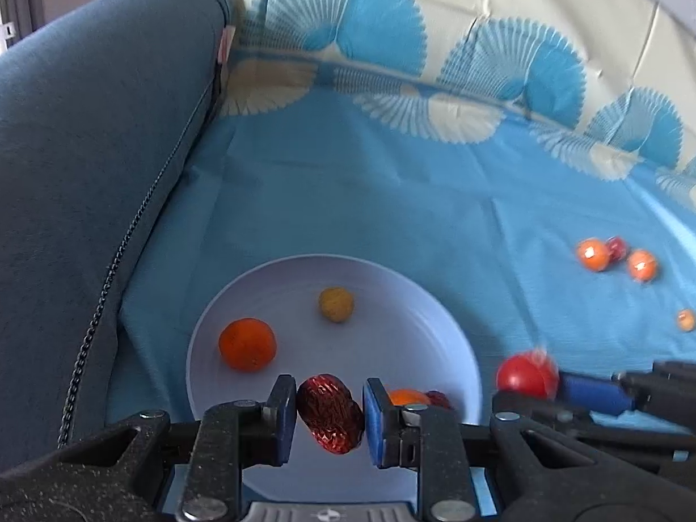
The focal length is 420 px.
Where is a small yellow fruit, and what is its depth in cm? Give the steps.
Pixel: (336, 303)
Edge pixels: (334, 287), (338, 323)
Apparent size = √((338 - 334)² + (323 - 287)²) = 36 px
Actual size ≈ 2.7 cm
Distance = focal length · actual size / apparent size = 420 · 2.7 / 36 = 31.5 cm
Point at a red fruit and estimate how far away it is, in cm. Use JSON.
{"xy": [531, 372], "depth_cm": 18.6}
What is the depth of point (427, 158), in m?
0.499
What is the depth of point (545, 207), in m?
0.483
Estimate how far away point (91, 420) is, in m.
0.215
